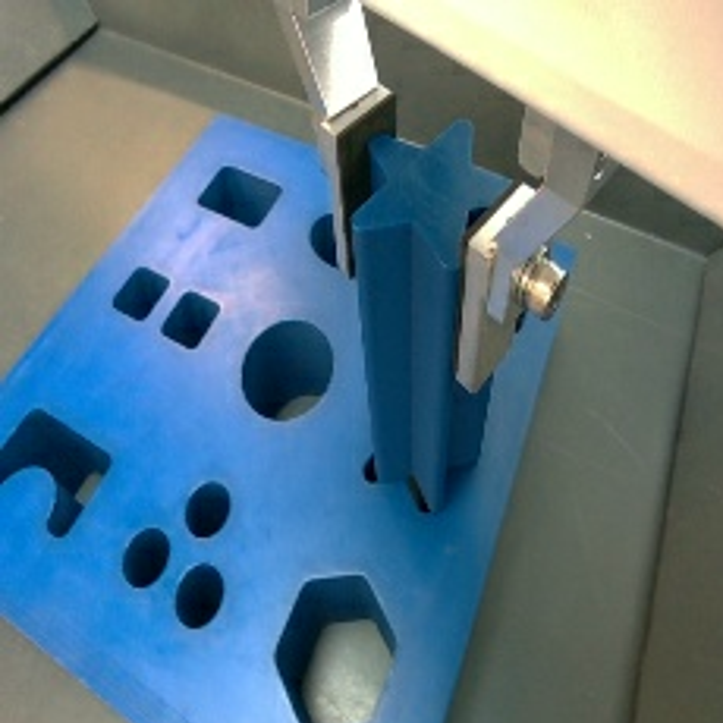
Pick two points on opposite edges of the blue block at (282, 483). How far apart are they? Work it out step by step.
Actual span: about 22.1 cm
Edge pixels: (55, 322), (473, 619)
Span in pixels = sqrt((473 - 55)^2 + (619 - 322)^2) = 513 px
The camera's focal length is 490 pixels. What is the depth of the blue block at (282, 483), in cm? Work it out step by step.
Depth = focal length * actual span / span in pixels = 490 * 22.1 / 513 = 21.1 cm
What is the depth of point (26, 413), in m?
0.217
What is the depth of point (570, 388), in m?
0.273
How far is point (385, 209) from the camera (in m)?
0.118
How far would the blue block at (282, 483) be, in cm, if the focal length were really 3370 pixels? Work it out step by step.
Depth = focal length * actual span / span in pixels = 3370 * 22.1 / 513 = 145.2 cm
